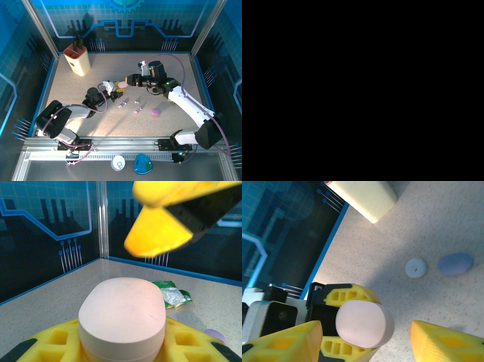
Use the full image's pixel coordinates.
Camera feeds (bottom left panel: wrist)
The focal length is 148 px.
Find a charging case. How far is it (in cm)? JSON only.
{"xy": [123, 313], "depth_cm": 6.0}
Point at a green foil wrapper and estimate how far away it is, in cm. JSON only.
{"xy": [172, 294], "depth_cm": 43.3}
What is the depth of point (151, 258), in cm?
74.7
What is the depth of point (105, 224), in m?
0.80
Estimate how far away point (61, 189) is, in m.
0.58
